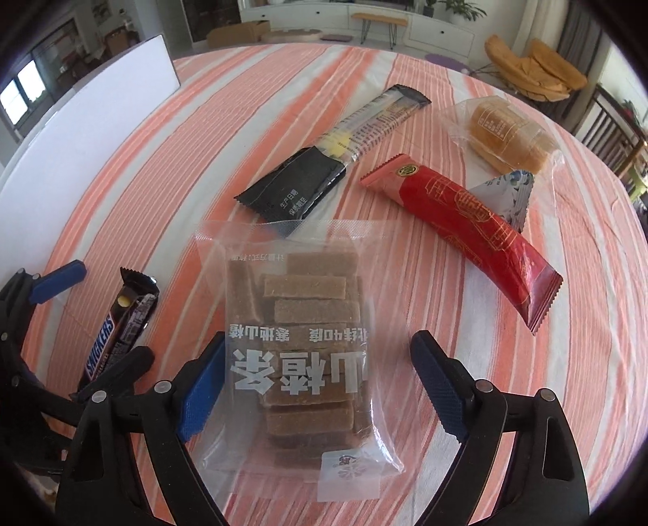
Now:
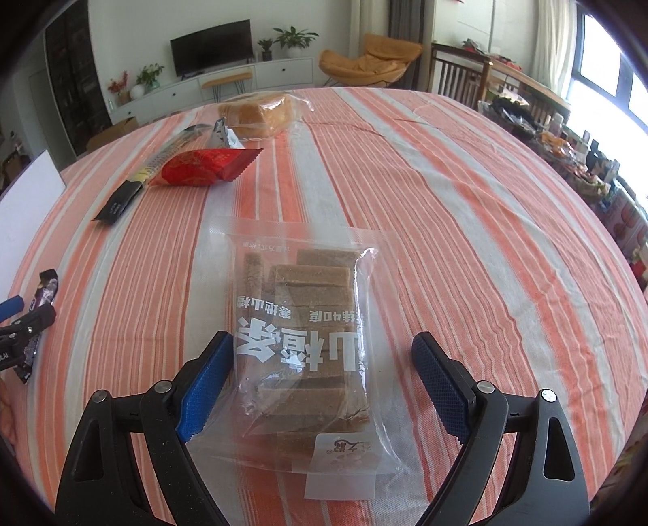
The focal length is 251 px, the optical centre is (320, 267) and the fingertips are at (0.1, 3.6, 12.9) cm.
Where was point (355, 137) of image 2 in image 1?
[584, 244]
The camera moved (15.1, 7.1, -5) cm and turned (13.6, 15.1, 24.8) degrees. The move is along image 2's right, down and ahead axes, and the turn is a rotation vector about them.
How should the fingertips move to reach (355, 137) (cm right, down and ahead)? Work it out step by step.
In image 1: (584, 244)
Lens distortion: too large to triangulate
Depth ≈ 25.8 cm
Right of the camera ≈ 4.0 cm
Down from the camera ≈ -14.9 cm
Offset = (right, down, depth) - fingertips = (4.0, -14.9, 25.8) - (0.1, 3.6, 12.9) = (3.9, -18.5, 12.9) cm
Between the fingers? no
